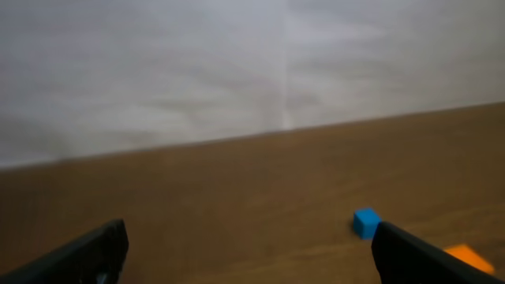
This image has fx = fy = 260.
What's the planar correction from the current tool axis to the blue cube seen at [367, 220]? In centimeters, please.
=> 15.3 cm to the right / 17.9 cm down
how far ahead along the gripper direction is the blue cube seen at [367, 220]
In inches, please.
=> about 8.1 in
